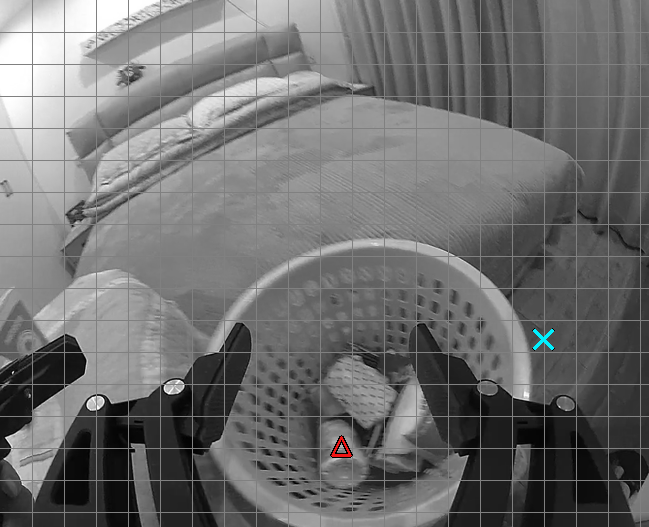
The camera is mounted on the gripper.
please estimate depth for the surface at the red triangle 10.6 inches.
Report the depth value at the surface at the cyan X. 29.4 inches.
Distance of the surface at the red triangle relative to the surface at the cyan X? 33.9 inches.
